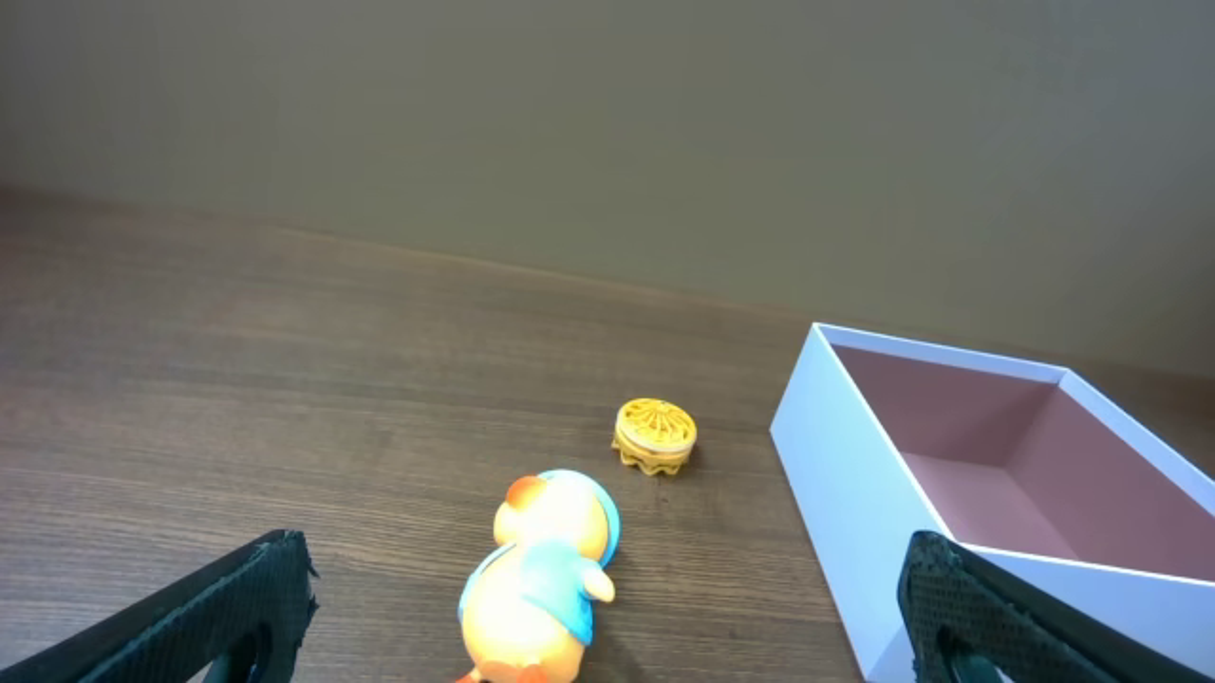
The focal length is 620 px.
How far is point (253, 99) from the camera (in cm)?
54.0
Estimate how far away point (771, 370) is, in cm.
52.8
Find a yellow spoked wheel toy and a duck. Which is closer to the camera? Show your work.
Yellow spoked wheel toy: at (655, 427), depth ≈ 38.5 cm
Duck: at (534, 587), depth ≈ 23.5 cm
Comparison: 23.5 < 38.5
Answer: duck
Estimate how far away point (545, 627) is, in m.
0.228
